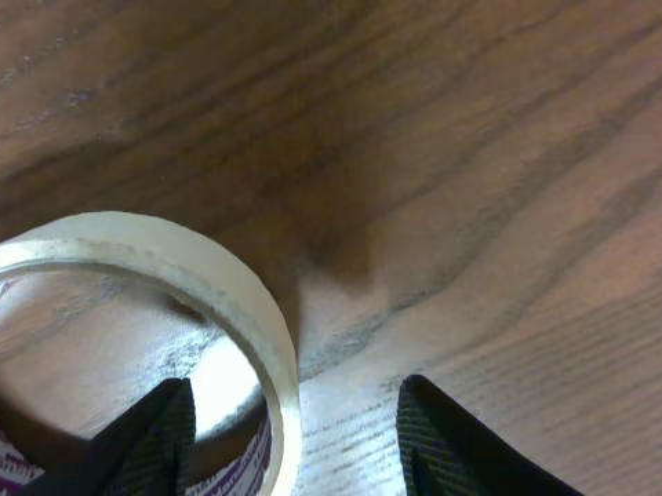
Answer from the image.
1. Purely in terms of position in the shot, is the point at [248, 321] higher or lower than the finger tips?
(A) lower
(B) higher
B
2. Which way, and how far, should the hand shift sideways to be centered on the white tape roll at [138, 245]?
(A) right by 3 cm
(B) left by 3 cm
B
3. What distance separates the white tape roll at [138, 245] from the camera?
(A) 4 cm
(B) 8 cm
B
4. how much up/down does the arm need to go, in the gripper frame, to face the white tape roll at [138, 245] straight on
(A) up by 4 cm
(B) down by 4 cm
A
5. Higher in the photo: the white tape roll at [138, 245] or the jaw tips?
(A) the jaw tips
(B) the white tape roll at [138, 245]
B
